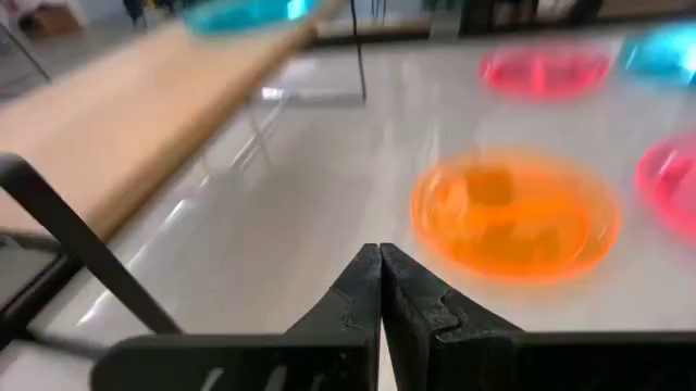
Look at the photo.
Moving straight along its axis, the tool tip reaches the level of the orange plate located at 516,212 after 0.181m.
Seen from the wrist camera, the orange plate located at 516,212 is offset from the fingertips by 0.130m right.
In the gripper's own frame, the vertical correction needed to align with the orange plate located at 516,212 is 0.057m down.
